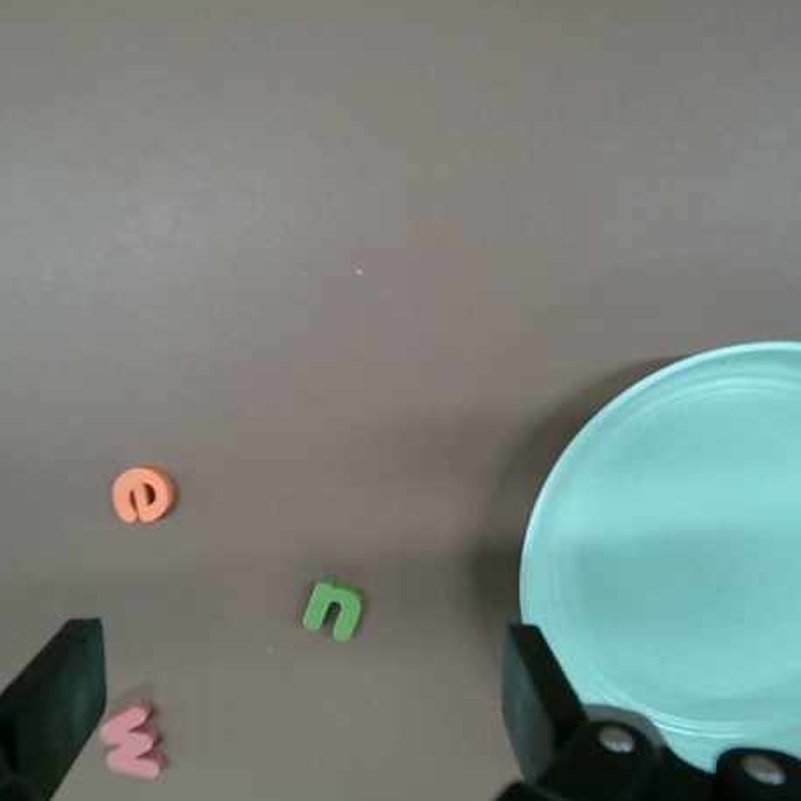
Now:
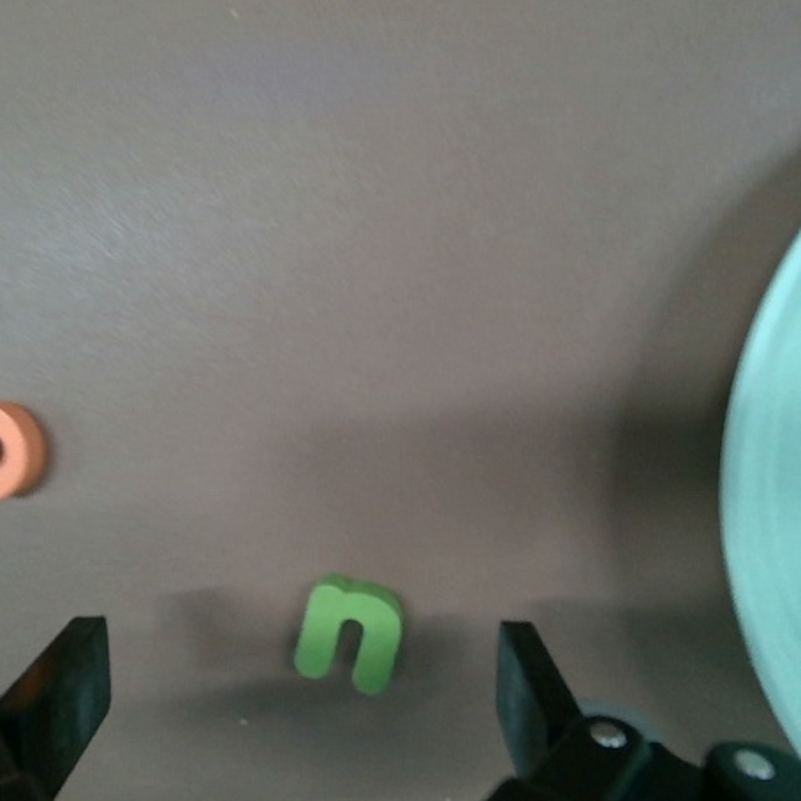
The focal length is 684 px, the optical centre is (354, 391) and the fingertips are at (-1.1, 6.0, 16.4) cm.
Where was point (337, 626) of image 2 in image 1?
[327, 605]
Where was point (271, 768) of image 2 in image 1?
[284, 677]
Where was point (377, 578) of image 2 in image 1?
[351, 581]
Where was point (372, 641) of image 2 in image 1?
[345, 614]
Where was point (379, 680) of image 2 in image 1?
[346, 634]
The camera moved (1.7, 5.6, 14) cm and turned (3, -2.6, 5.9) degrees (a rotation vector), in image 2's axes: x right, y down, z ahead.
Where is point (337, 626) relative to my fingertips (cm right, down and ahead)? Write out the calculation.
In image 1: (327, 605)
Lens distortion: small
With the camera's turn undone = (327, 605) rotated by (-3, 2.6, -5.9) degrees = (382, 645)
Disparity in x = 382 - 337 = 45 px
Pixels from centre = 382 - 354 = 28 px
Depth = (focal length × move right - pixels from centre × move ahead) / disparity = (684 × 1.7 - 28 × 14) / 45 = (1162.8 - 392) / 45 = 770.8 / 45 = 17.1 cm
Right of the camera = (x - centre x) × depth / focal length = (337 - 354) × 17.1 / 684 = -0.4 cm
Down from the camera = (y - centre y) × depth / focal length = (626 - 391) × 17.1 / 684 = 5.9 cm
Offset = (right, down, depth) - fingertips = (-0.4, 5.9, 17.1) - (-1.1, 6.0, 16.4) = (0.7, -0.1, 0.7) cm
Would the fingertips close on that exact spot? maybe
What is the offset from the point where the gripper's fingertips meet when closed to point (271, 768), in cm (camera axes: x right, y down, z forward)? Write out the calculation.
In image 1: (284, 677)
Lens distortion: small
With the camera's turn undone = (284, 677) rotated by (-3, 2.6, -5.9) degrees = (346, 723)
Disparity in x = 346 - 271 = 75 px
Pixels from centre = 346 - 354 = -8 px
Depth = (focal length × move right - pixels from centre × move ahead) / disparity = (684 × 1.7 - (-8) × 14) / 75 = (1162.8 - (-112)) / 75 = 1274.8 / 75 = 17.0 cm
Right of the camera = (x - centre x) × depth / focal length = (271 - 354) × 17.0 / 684 = -2.1 cm
Down from the camera = (y - centre y) × depth / focal length = (768 - 391) × 17.0 / 684 = 9.4 cm
Offset = (right, down, depth) - fingertips = (-2.1, 9.4, 17.0) - (-1.1, 6.0, 16.4) = (-1.0, 3.4, 0.6) cm
Would the fingertips close on that exact spot? no
